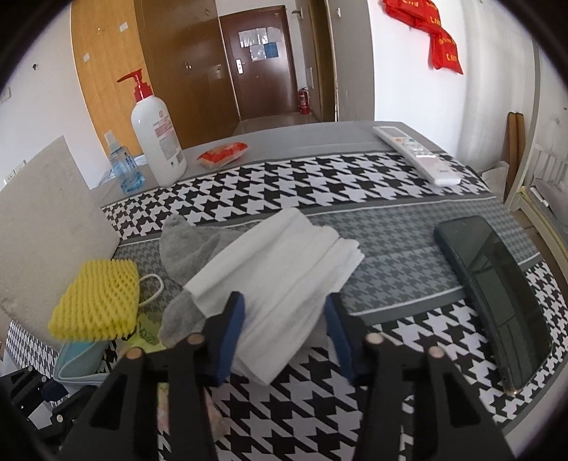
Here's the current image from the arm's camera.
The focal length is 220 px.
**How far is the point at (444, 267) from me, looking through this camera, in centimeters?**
14.1

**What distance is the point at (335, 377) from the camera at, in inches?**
4.2

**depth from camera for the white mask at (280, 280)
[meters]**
0.127

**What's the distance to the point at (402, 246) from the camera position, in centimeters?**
16.3

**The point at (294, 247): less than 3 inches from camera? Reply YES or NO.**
NO.

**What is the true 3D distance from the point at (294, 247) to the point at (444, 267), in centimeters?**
12.5

